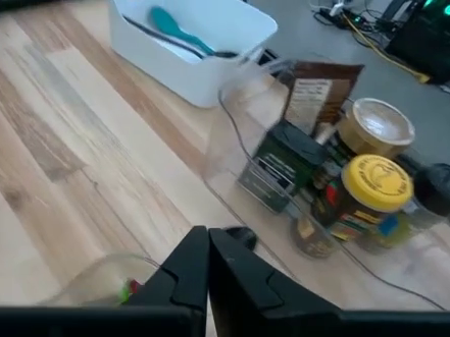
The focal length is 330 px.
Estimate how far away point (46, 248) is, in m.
0.291
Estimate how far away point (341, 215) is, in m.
0.278
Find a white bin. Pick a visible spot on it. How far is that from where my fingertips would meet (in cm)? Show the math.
Where the fingertips would meet: at (210, 242), depth: about 10.9 cm
White bin: at (233, 26), depth: about 45.8 cm
Forward = object depth - fingertip depth = 45.8 - 10.9 = 34.9 cm
Right of the fingertips: about 6.6 cm
Down from the fingertips: about -23.9 cm
Straight-line distance = sqrt(forward^2 + right^2 + down^2) = sqrt(34.9^2 + 6.6^2 + (-23.9)^2) = 42.8 cm
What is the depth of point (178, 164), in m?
0.373
